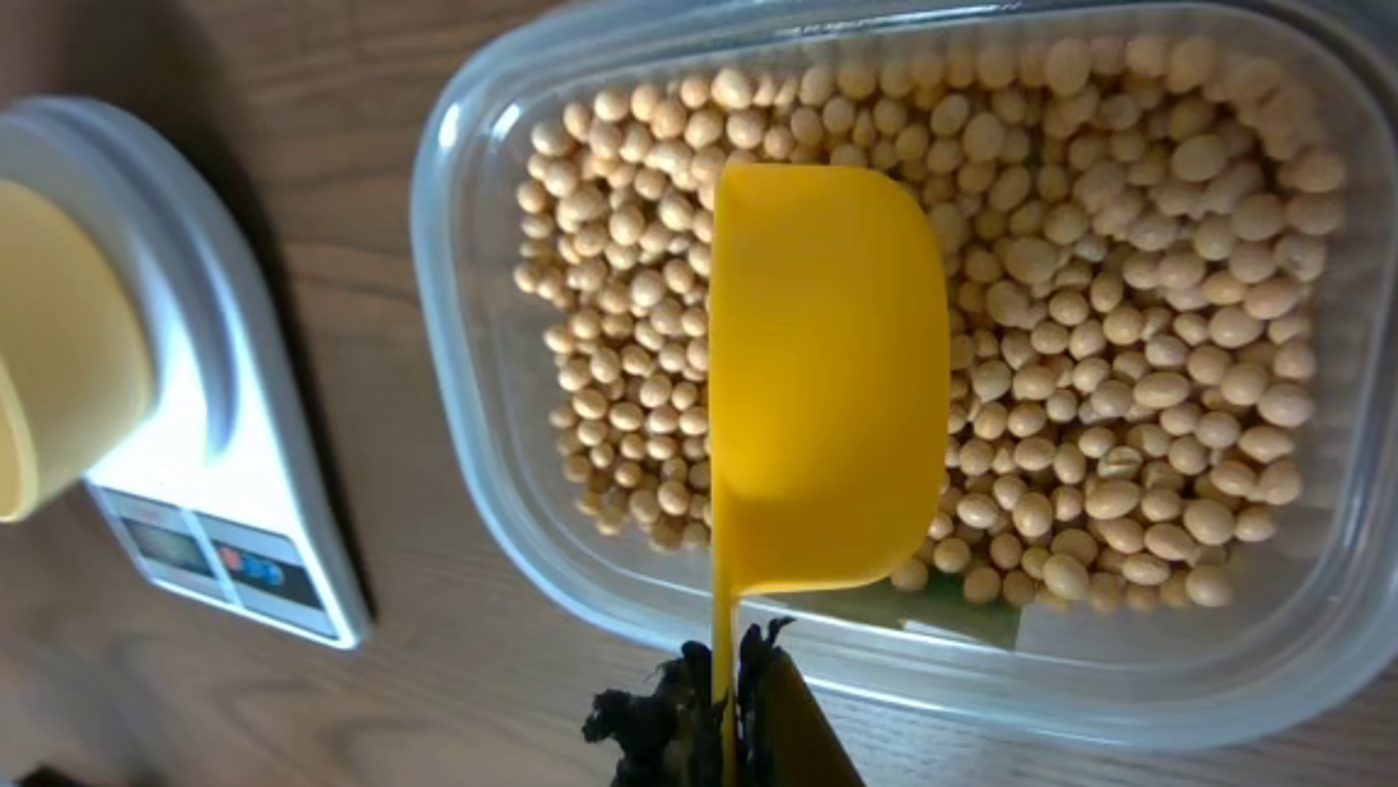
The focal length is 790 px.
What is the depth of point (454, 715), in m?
0.341
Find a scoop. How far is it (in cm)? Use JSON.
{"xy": [829, 354], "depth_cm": 10.1}
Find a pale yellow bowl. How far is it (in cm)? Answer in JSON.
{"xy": [45, 378], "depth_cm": 23.3}
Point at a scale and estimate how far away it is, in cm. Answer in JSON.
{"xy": [208, 486], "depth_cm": 31.5}
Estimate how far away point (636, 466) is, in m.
0.171
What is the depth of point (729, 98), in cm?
13.3
